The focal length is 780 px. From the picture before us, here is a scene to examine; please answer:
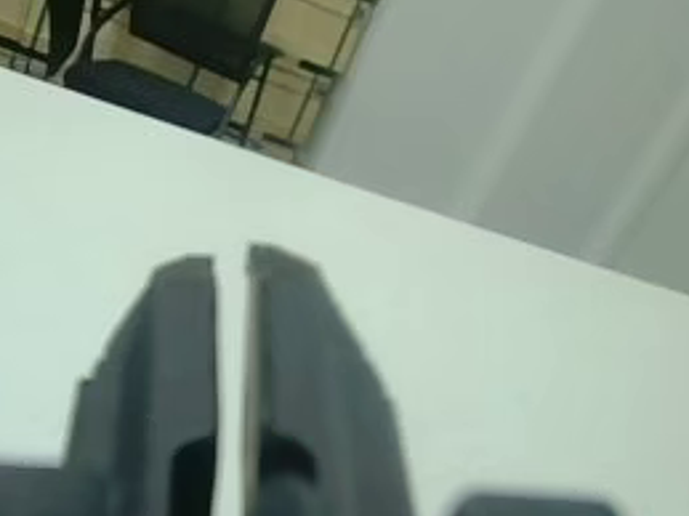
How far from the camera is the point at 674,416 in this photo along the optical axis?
506 millimetres

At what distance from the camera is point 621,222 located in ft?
10.35

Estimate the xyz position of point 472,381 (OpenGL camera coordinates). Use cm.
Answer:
(6.6, -6.5, -41.9)

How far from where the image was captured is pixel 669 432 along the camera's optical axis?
47.5 centimetres

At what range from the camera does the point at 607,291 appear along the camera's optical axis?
73.4 centimetres

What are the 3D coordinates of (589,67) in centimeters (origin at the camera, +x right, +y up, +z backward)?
(82.4, 64.4, -293.5)

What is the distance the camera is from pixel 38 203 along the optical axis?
38.9cm

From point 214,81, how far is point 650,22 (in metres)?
1.49

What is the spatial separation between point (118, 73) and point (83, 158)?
190.4 centimetres

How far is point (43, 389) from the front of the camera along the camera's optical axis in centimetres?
25.1

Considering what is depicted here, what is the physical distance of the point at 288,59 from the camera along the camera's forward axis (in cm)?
283.9

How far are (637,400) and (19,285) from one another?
1.233 ft

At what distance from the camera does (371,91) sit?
2.81 metres

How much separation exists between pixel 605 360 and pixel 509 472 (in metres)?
0.23

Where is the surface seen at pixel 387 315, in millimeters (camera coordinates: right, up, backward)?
(24, -33, -454)

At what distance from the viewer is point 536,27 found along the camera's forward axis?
9.354 ft
